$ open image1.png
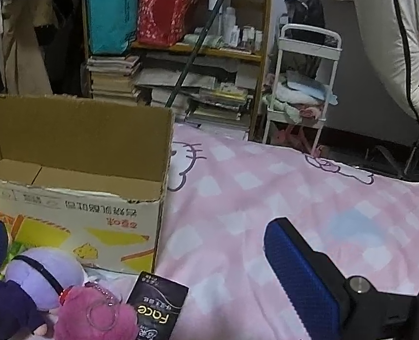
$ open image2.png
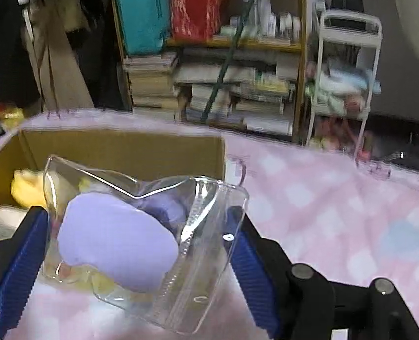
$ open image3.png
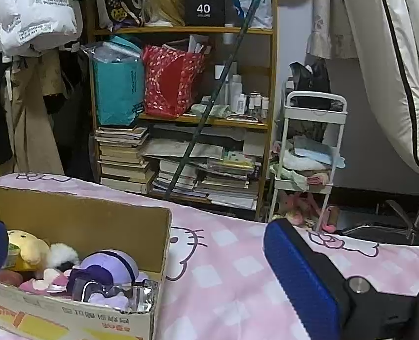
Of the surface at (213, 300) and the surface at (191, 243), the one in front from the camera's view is the surface at (213, 300).
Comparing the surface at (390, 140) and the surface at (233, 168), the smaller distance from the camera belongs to the surface at (390, 140).
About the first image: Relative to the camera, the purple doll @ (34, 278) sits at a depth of 0.204 m.
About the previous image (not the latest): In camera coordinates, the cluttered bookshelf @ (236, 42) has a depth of 0.879 m.
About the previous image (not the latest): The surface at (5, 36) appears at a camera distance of 0.832 m.
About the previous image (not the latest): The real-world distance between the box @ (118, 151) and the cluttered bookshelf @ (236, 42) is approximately 0.691 m.
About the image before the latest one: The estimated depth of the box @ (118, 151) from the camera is 0.325 m.
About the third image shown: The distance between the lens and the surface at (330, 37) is 1.020 m.
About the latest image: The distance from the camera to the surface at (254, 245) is 0.463 m.
